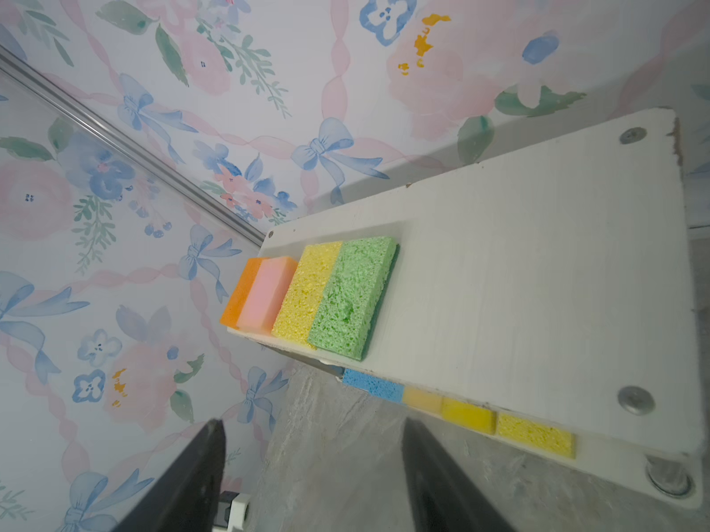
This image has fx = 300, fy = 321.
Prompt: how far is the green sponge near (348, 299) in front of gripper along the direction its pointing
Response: 7.4in

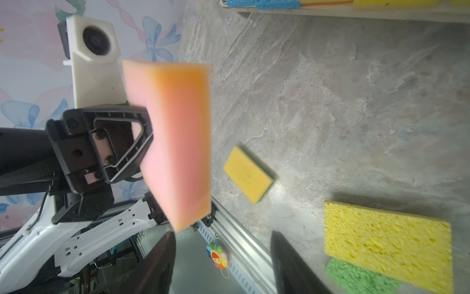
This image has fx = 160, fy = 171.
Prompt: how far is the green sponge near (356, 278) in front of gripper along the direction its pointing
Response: 2.9in

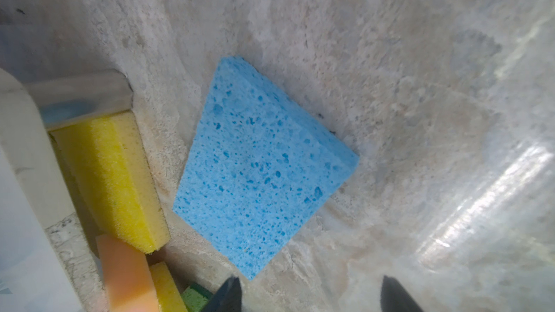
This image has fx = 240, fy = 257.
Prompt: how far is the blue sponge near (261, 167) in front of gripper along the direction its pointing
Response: 1.8in

